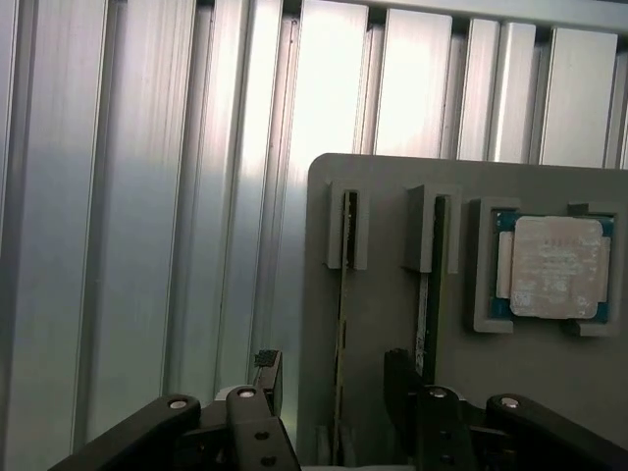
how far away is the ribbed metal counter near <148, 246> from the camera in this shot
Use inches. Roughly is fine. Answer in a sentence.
Seen from the camera, the ribbed metal counter near <148, 246> lies at a depth of 7 inches.
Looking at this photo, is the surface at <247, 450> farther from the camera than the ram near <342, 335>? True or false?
false
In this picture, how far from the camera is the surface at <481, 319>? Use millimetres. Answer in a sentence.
The range from the camera to the surface at <481, 319> is 165 millimetres.
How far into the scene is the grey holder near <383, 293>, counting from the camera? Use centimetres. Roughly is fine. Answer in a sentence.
In this image, the depth of the grey holder near <383, 293> is roughly 17 centimetres.
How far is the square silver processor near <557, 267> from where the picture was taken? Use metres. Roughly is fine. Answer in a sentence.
The camera is separated from the square silver processor near <557, 267> by 0.16 metres.
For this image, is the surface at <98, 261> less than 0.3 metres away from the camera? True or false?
true
